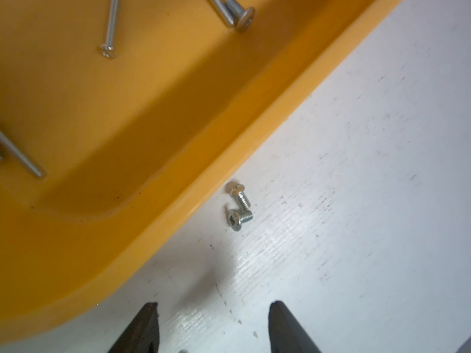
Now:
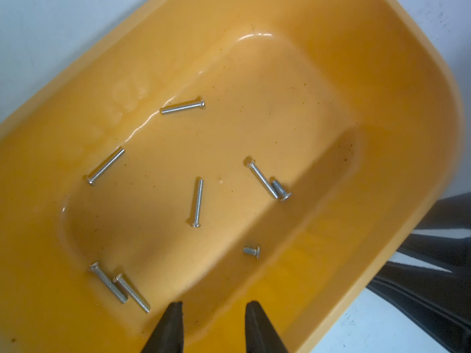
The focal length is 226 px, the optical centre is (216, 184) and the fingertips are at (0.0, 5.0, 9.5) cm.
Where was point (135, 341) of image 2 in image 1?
[22, 217]
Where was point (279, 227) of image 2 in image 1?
[236, 71]
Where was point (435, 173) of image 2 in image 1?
out of view
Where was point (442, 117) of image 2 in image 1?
out of view
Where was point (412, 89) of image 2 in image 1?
out of view
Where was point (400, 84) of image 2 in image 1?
out of view
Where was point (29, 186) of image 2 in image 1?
out of view
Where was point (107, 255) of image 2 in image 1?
out of view
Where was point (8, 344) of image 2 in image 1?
out of view
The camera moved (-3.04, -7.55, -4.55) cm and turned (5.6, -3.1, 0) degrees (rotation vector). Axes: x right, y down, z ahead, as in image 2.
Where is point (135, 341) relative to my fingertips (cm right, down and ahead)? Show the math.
Match in image 1: (22, 217)
Lens distortion: small, but non-square pixels can throw off triangulation
Depth ≈ 15.1 cm
Right of the camera ≈ -5.4 cm
Down from the camera ≈ 9.8 cm
Offset = (right, down, depth) − fingertips = (-5.4, 9.8, 15.1) − (0.0, 5.0, 9.5) = (-5.4, 4.8, 5.6) cm
Would closing now pinch that exact spot? no
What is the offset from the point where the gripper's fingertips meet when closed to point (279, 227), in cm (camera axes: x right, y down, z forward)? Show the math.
Match in image 1: (236, 71)
Lens distortion: small
Corrected for the turn = (236, 71) rotated by (-5.6, 3.1, 0) degrees = (247, 97)
Disparity in y = 97 − 227 = -130 px
Pixels from centre = 97 − 184 = -87 px
Depth = (focal length × move down − pixels from centre × move ahead) ÷ disparity = (226 × (-7.55) − (-87) × (-4.55)) ÷ (-130) = (-1706.3 − 395.85) ÷ (-130) = -2102.15 ÷ (-130) = 16.2 cm
Right of the camera ≈ 4.5 cm
Down from the camera ≈ 2.9 cm
Offset = (right, down, depth) − fingertips = (4.5, 2.9, 16.2) − (0.0, 5.0, 9.5) = (4.5, -2.1, 6.7) cm
Would closing now pinch that exact spot? no
